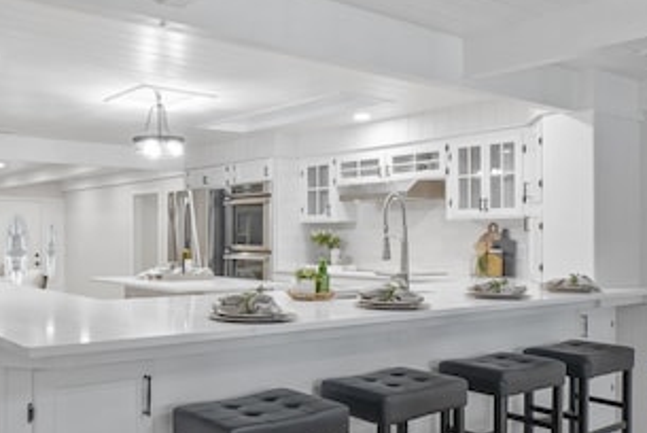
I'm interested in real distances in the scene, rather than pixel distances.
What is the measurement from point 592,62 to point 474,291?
148cm

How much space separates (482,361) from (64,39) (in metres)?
2.49

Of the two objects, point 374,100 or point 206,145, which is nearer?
point 374,100

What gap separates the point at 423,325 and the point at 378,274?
7.92ft

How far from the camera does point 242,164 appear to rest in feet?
22.5

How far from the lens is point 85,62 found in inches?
147

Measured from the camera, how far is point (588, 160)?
14.5 ft

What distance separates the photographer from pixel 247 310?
2.65m

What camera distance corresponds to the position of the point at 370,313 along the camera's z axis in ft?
9.83

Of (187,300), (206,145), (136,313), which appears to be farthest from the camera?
(206,145)

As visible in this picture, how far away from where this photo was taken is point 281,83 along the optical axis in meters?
4.52

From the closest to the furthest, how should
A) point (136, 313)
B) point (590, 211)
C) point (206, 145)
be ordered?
point (136, 313) < point (590, 211) < point (206, 145)

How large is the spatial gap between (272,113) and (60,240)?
703cm

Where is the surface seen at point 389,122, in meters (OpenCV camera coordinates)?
(0.51, -0.78, 5.90)

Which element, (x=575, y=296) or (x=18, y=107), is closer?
(x=575, y=296)

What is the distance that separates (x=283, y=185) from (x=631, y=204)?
2.96m

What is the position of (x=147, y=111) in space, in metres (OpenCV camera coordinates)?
(-1.37, -0.82, 5.24)

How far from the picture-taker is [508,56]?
11.5 feet

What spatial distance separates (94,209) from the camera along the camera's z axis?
981cm

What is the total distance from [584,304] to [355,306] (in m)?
1.44

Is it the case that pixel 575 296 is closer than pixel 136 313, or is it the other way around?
pixel 136 313

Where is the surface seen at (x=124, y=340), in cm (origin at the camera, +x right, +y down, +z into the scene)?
(-62, 38, 207)

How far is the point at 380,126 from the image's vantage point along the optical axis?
5941 mm
